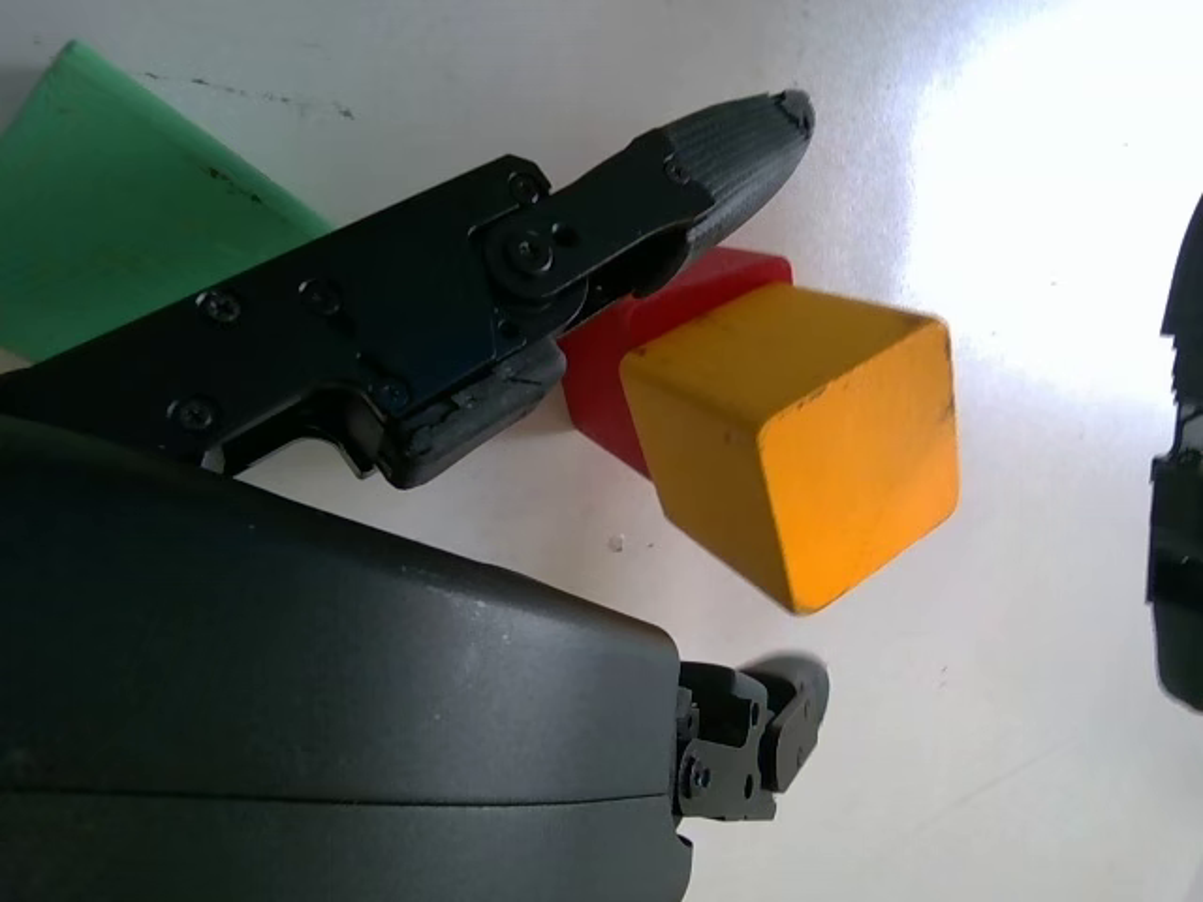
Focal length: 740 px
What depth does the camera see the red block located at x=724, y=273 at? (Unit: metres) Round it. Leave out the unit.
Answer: 0.17
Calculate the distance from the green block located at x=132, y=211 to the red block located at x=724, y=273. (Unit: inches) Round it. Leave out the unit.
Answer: 5
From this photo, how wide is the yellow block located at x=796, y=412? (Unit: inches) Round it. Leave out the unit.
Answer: 3
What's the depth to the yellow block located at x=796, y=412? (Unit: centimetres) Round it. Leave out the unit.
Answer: 13
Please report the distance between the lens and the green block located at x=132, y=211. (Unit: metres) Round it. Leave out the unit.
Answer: 0.12
